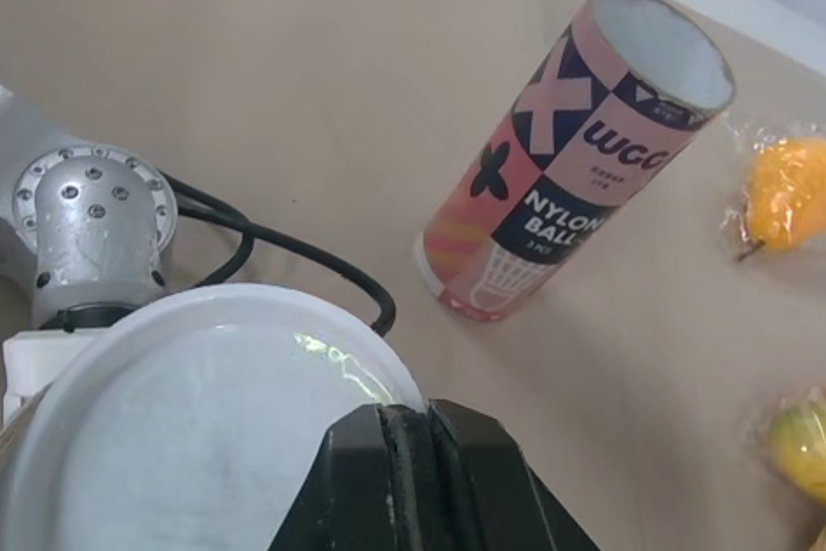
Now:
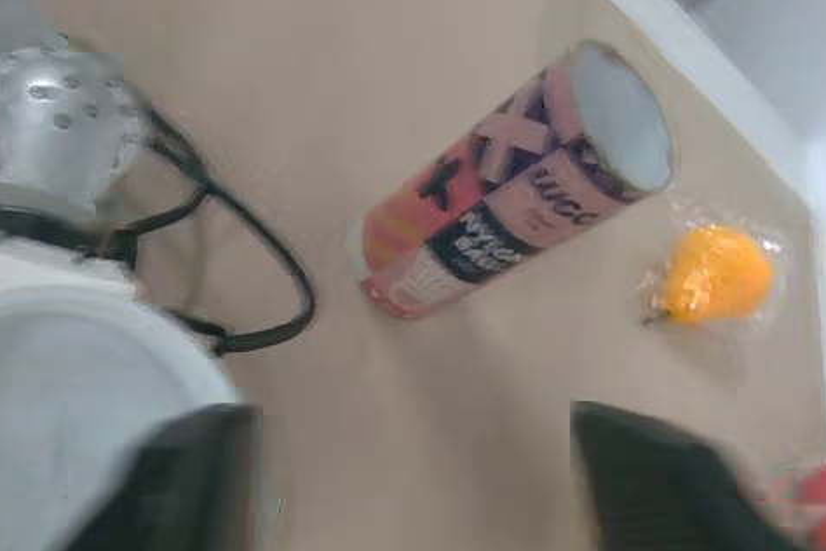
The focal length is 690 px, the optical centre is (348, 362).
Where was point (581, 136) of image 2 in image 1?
[628, 75]
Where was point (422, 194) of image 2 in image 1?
[476, 191]
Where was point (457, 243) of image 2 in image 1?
[528, 226]
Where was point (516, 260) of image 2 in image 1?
[593, 227]
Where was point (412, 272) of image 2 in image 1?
[487, 271]
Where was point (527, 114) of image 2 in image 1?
[562, 74]
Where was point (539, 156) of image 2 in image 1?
[588, 111]
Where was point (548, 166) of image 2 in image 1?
[601, 118]
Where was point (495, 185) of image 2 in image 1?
[551, 156]
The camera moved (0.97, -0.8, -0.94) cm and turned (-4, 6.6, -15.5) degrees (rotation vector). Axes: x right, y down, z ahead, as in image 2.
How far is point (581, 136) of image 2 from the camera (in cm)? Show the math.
Match in image 1: (628, 75)
Lens distortion: small
Corrected for the turn = (628, 75) rotated by (4, -6.6, 15.5) degrees = (617, 106)
Shift in x = 617 - 581 = 36 px
Pixels from centre = 617 - 348 = 269 px
Depth = (focal length * move right - pixels from centre * move ahead) / shift = (690 * 0.97 - 269 * (-0.94)) / 36 = (669.3 - (-252.86)) / 36 = 922.16 / 36 = 25.6 cm
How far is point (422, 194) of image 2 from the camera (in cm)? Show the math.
Match in image 1: (476, 191)
Lens distortion: small
Corrected for the turn = (476, 191) rotated by (4, -6.6, 15.5) degrees = (445, 173)
Shift in x = 445 - 422 = 23 px
Pixels from centre = 445 - 348 = 97 px
Depth = (focal length * move right - pixels from centre * move ahead) / shift = (690 * 0.97 - 97 * (-0.94)) / 23 = (669.3 - (-91.18)) / 23 = 760.48 / 23 = 33.1 cm
